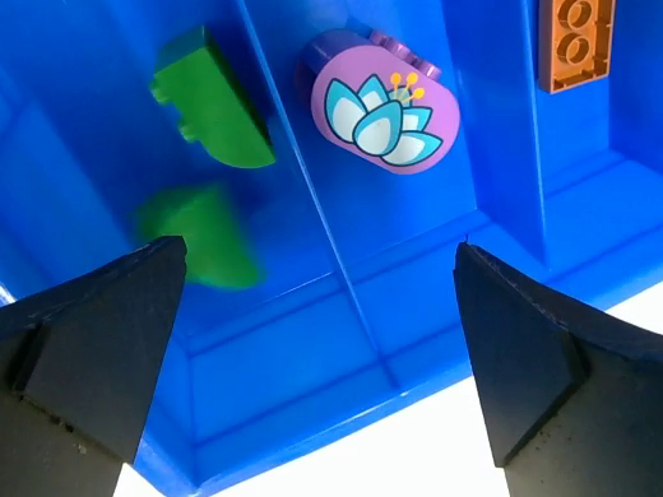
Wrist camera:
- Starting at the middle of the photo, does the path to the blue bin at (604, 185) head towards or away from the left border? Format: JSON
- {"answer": "away from"}
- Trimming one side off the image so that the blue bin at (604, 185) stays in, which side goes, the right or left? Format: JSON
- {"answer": "left"}
